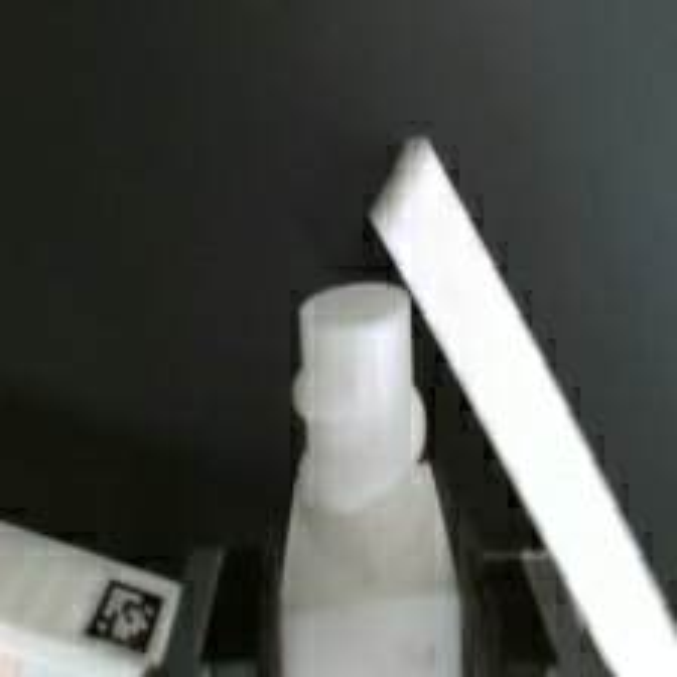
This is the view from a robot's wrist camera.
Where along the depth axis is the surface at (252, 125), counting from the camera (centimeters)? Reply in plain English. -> Roughly 16.2cm.
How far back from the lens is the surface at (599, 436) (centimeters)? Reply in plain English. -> Around 18.2cm.
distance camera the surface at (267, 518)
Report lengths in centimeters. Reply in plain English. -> I'd say 18.0cm.
